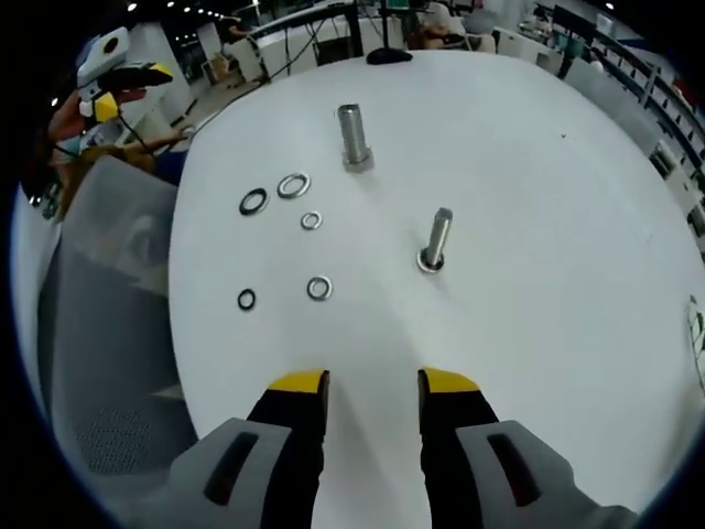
[request] What's the distance to the small bolt near (435,240) from the camera position, in cm? Just the number.
[reply] 13.1
[request] Estimate the distance from the camera to the large bolt near (353,135). Give it in cm. Just the number.
[reply] 17.7
[request] Camera-wise, the spot at (337,375) or the spot at (442,79), which is closer?
[reply] spot at (337,375)
[request] How far back from the lens is the spot at (258,374), in cm? Just the number.
[reply] 14.5
[request] Would you say the spot at (430,205) lies more than 40cm from where the camera is? Answer yes or no.
[reply] no
[request] what is distance of the spot at (461,87) to the camera
Give it in cm. Just the number.
[reply] 28.9
[request] How far is the spot at (337,375) away from the large bolt near (353,135), in cm? Just the number.
[reply] 18.7
[request] What depth would a depth sensor at the camera report for the spot at (382,183), in cm? Just the number.
[reply] 20.2
